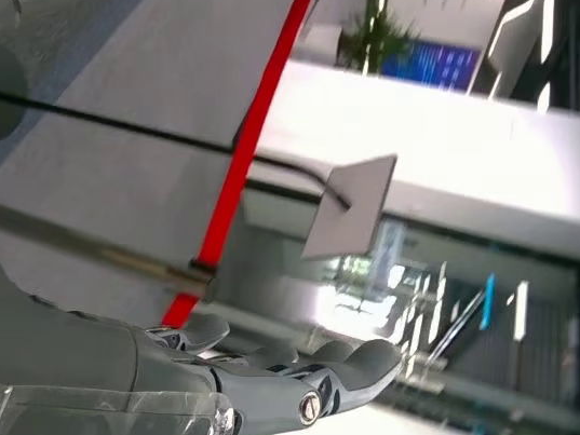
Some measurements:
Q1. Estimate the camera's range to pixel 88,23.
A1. 173.0 centimeters

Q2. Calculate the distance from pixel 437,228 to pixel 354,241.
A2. 238.9 centimeters

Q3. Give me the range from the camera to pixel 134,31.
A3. 201.9 centimeters

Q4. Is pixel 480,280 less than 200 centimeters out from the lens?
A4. nope

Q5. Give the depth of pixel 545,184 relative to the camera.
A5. 296.6 centimeters

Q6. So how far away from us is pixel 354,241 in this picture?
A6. 115.7 centimeters

